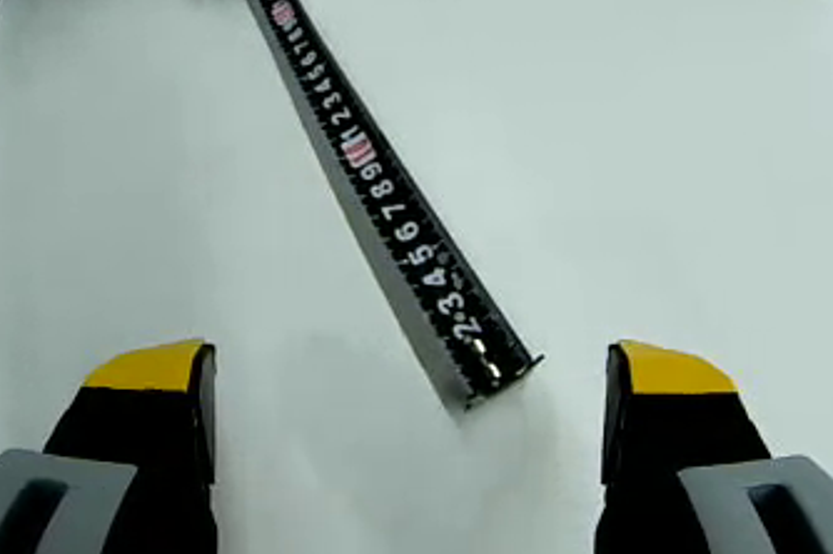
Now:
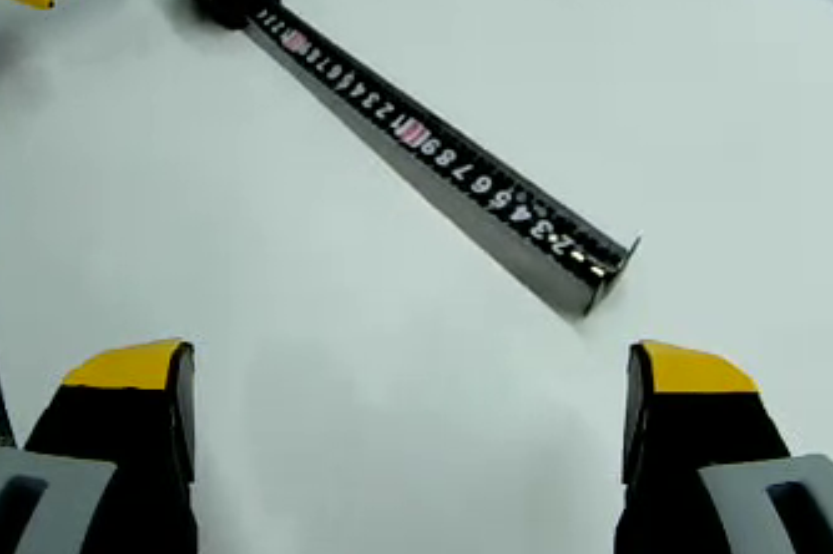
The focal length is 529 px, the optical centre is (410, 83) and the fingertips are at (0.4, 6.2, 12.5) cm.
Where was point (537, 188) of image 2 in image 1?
[461, 254]
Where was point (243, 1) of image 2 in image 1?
out of view
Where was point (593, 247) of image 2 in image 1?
[498, 342]
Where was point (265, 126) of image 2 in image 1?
[226, 105]
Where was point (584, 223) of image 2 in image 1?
[497, 311]
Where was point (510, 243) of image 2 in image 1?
[413, 307]
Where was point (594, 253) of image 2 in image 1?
[497, 348]
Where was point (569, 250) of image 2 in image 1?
[472, 337]
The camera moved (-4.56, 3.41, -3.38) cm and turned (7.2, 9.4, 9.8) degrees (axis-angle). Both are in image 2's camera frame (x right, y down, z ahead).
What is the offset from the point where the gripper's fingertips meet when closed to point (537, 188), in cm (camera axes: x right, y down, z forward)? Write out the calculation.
In image 1: (461, 254)
Lens distortion: small
Corrected for the turn = (461, 254) rotated by (-7.2, -9.4, -9.8) degrees = (410, 325)
Shift in y = 325 - 188 = 137 px
Pixels from centre = 325 - 83 = 242 px
Depth = (focal length · move down - pixels from centre · move ahead) / shift = (529 · 3.41 - 242 · (-3.38)) / 137 = (1803.89 - (-817.96)) / 137 = 2621.85 / 137 = 19.1 cm
Right of the camera ≈ 4.7 cm
Down from the camera ≈ 3.9 cm
From the fingertips = (right, down, depth) - fingertips = (4.7, 3.9, 19.1) - (0.4, 6.2, 12.5) = (4.3, -2.3, 6.6) cm
Would closing now pinch that exact spot? no
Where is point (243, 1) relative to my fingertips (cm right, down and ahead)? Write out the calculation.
In image 1: out of view, so can't triangulate
Depth by eye ≈ 30.3 cm
Right of the camera ≈ -10.0 cm
Down from the camera ≈ -4.9 cm
From the fingertips = (right, down, depth) - fingertips = (-10.0, -4.9, 30.3) - (0.4, 6.2, 12.5) = (-10.4, -11.1, 17.8) cm
Would closing now pinch that exact spot? no
